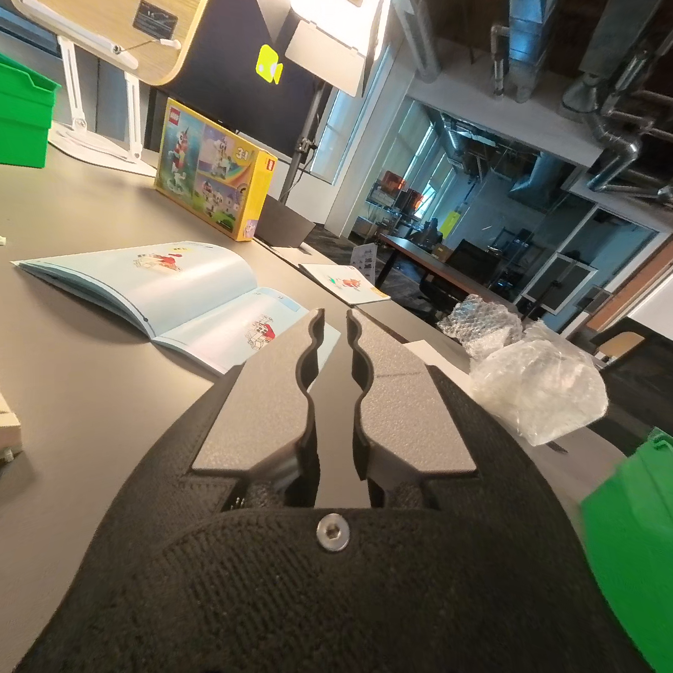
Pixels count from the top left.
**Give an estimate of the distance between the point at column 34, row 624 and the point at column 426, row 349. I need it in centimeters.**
44.2 cm.

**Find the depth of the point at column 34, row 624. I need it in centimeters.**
9.4 cm.

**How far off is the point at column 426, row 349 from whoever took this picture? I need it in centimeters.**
45.4 cm.

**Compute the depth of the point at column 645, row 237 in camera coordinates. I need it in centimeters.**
453.3 cm.

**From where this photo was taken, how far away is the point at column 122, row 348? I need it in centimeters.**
19.9 cm.

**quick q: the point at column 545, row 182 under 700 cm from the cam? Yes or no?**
Yes.

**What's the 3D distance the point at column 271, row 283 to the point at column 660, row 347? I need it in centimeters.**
188.9 cm.

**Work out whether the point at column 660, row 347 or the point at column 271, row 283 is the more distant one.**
The point at column 660, row 347.

